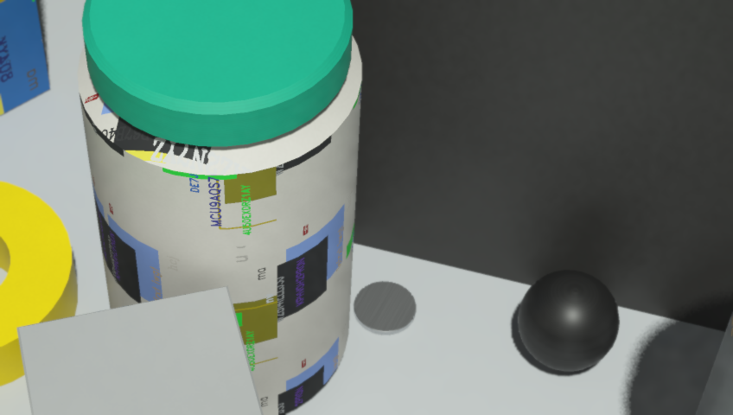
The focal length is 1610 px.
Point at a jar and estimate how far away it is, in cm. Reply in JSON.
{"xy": [230, 168], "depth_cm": 38.3}
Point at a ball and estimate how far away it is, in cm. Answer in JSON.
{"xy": [568, 320], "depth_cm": 46.9}
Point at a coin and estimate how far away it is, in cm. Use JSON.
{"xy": [385, 308], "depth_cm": 50.1}
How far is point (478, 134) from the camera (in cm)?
46.5
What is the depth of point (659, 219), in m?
0.472
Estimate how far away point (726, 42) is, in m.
0.415
